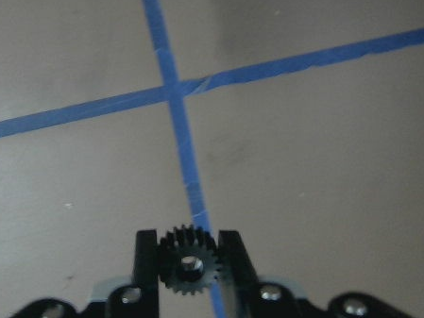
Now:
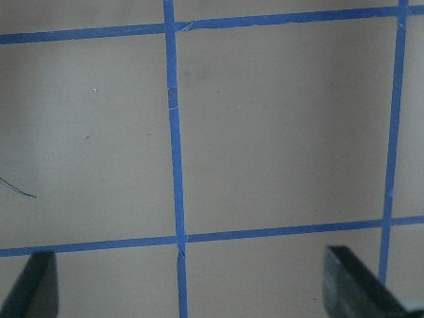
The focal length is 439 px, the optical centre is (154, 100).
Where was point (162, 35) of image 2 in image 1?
[164, 105]
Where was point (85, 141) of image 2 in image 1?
[65, 284]
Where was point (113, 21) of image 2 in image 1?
[79, 95]
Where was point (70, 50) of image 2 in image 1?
[16, 151]
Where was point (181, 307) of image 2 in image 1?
out of view
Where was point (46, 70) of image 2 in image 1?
out of view
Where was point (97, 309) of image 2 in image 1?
out of view
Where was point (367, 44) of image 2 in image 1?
out of view
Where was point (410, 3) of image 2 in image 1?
out of view
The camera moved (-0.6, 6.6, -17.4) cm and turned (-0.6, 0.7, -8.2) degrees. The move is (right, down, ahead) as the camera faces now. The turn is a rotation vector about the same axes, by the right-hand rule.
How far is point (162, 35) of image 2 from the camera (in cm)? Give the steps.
In image 1: (164, 105)
Lens distortion: small
Corrected for the turn = (164, 105) rotated by (0.6, -0.7, 8.2) degrees = (158, 101)
Disparity in y = 101 - 35 = 66 px
Pixels from centre = 101 - 100 = 1 px
Depth = (focal length * move down - pixels from centre * move ahead) / disparity = (439 * 6.6 - 1 * (-17.4)) / 66 = (2897.4 - (-17.4)) / 66 = 2914.8 / 66 = 44.2 cm
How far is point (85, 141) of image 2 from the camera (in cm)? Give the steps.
In image 1: (65, 284)
Lens distortion: small
Corrected for the turn = (65, 284) rotated by (0.6, -0.7, 8.2) degrees = (35, 264)
Disparity in y = 264 - 141 = 123 px
Pixels from centre = 264 - 100 = 164 px
Depth = (focal length * move down - pixels from centre * move ahead) / disparity = (439 * 6.6 - 164 * (-17.4)) / 123 = (2897.4 - (-2853.6)) / 123 = 5751 / 123 = 46.8 cm
